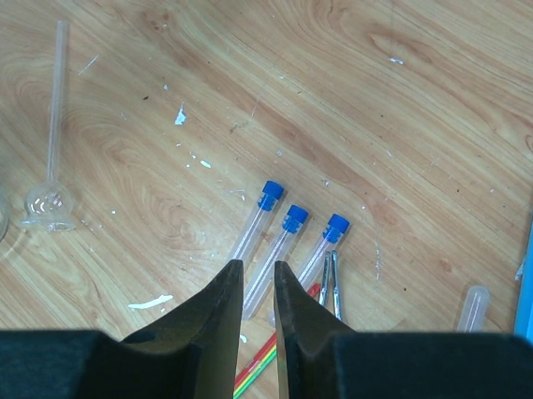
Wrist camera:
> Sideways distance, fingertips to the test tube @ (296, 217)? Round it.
right 2 cm
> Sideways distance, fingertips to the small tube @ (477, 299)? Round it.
right 13 cm
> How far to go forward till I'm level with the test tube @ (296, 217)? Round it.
approximately 8 cm
